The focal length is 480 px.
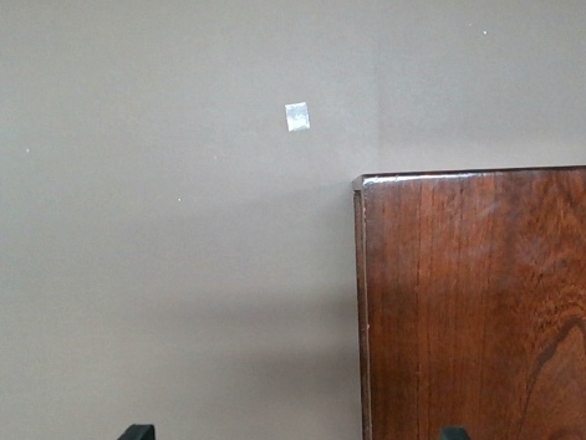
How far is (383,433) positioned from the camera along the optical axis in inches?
14.10

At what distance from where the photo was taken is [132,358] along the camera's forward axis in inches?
23.11

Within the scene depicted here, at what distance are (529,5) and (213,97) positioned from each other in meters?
0.366

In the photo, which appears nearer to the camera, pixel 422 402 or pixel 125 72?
pixel 422 402

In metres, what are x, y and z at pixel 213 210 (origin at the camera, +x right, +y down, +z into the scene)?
(-0.091, -0.010, 0.570)

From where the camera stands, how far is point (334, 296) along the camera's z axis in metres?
0.565

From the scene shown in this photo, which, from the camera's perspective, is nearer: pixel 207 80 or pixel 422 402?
pixel 422 402

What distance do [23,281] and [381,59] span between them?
49.3 centimetres

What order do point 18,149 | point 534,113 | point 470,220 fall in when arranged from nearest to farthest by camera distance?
point 470,220 → point 534,113 → point 18,149

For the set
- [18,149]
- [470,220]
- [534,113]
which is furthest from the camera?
[18,149]

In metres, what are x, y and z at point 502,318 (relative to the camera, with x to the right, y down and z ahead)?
(0.157, 0.074, 0.347)

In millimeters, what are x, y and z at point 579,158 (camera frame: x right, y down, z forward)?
(329, -71, 536)

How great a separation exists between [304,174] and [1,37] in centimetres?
37.0

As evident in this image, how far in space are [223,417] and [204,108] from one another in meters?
0.368

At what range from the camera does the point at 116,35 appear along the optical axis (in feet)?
1.859

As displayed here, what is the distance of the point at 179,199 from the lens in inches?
22.51

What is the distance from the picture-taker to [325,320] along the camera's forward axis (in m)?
0.567

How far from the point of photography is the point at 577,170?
33.7cm

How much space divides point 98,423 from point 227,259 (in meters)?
0.263

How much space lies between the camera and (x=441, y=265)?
0.348 meters

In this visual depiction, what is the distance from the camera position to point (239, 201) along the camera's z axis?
1.859 feet

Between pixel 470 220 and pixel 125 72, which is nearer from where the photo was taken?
pixel 470 220

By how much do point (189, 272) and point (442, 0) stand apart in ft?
1.379
